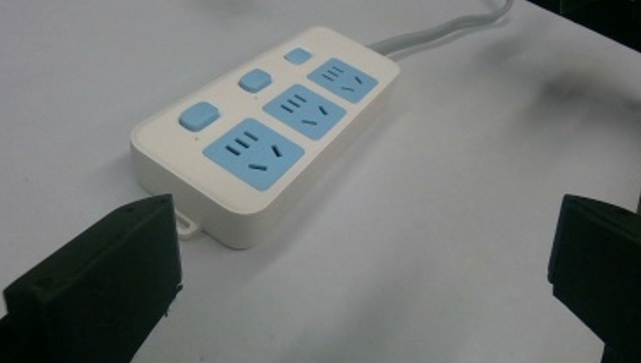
> Which one is farther, camera-wise: the strip at [265, 133] or the surface at [617, 81]?
the surface at [617, 81]
> What's the camera's distance to the surface at [360, 25], in mm?
348 millimeters or so.
> Tell me how far into the scene the surface at [110, 242] sits, measured from the camera. Use mm.
Around 66 millimeters.
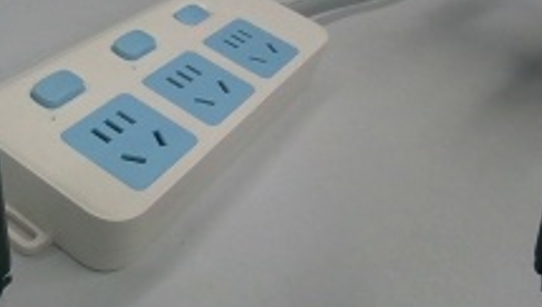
> Which one is farther, camera-wise: the surface at [84, 69] or the surface at [389, 51]?
the surface at [389, 51]
> What's the camera's distance to the surface at [301, 172], in mm?
238 millimeters or so.
> Tell me how far into the scene the power strip at [155, 111] sits, measured from the camera. Use mm.
Around 193 millimeters.
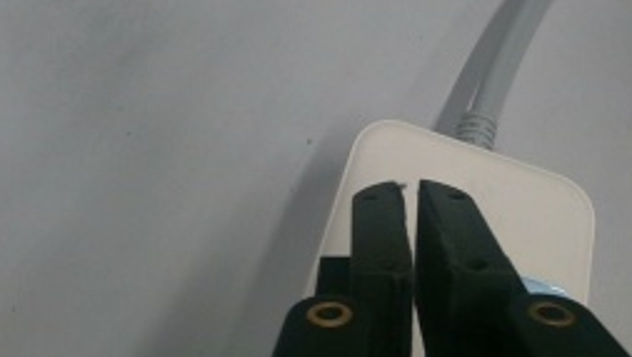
> Which one is farther, camera-wise: the surface at [8, 66] or the strip at [533, 220]?
the surface at [8, 66]
> What's the camera's distance to the surface at [243, 143], in mm?
176 millimeters or so.
> Tell me how far into the scene the surface at [178, 215] sits, measured from the camera. Use mm.
Around 165 millimeters.
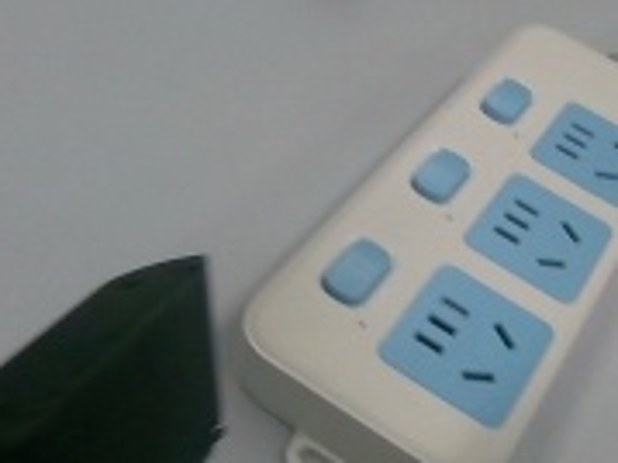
> Which one is farther, camera-wise: the surface at [381, 77] or the strip at [474, 271]?
the surface at [381, 77]
> What's the camera's distance to the surface at [56, 19], in mm?
287 millimeters or so.
> Tell me how far into the scene the surface at [592, 126] sits, measured from the camera. Use mm.
Around 231 millimeters.
